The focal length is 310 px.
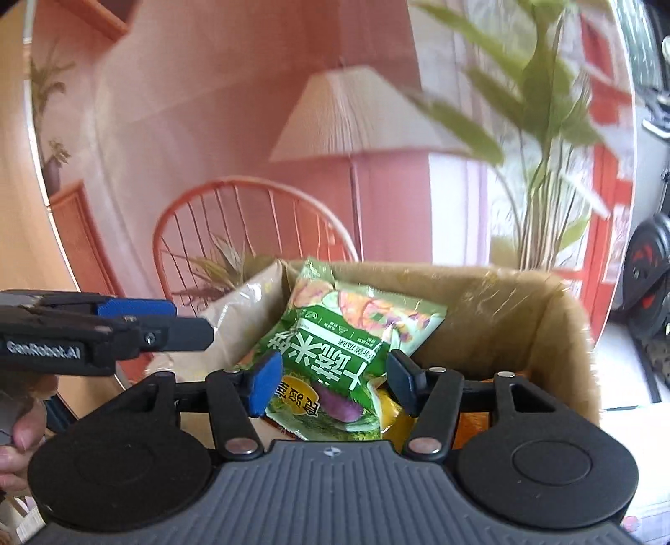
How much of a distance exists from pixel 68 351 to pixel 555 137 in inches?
21.37

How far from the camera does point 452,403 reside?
0.237ft

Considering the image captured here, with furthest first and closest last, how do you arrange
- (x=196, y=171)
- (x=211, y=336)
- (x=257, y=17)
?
1. (x=196, y=171)
2. (x=257, y=17)
3. (x=211, y=336)

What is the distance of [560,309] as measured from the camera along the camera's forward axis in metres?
0.196

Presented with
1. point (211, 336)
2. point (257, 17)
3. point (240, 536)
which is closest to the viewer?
point (240, 536)

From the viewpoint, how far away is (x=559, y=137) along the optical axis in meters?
0.323

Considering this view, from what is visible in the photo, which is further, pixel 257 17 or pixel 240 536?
pixel 257 17

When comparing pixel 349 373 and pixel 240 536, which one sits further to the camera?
pixel 349 373

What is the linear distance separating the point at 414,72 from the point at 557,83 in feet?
0.703

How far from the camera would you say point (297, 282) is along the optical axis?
0.987 ft

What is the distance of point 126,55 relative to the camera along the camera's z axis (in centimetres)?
34.7

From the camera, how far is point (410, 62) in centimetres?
32.5

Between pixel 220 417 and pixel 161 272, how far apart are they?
22.82 inches

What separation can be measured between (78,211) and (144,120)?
284 mm

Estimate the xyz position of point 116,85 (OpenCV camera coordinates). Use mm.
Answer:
(-386, -347, 376)

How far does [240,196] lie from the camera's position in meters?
0.454

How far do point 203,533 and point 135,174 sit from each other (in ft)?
1.920

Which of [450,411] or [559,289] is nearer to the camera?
[450,411]

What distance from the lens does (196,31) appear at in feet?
1.071

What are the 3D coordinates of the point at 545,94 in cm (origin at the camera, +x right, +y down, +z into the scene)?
(29.6, -25.8, 30.1)

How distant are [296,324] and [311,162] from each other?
26.1 cm

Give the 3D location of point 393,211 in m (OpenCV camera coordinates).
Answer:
(0.087, -0.097, 0.432)

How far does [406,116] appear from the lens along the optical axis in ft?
1.192
